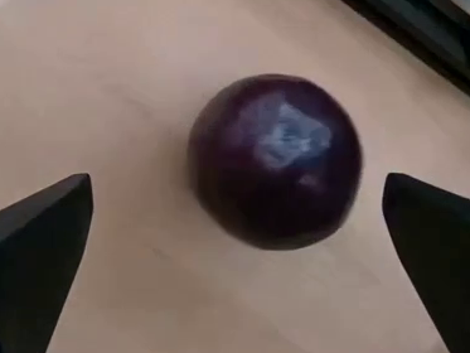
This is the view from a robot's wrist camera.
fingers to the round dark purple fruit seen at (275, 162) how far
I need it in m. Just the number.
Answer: 0.036
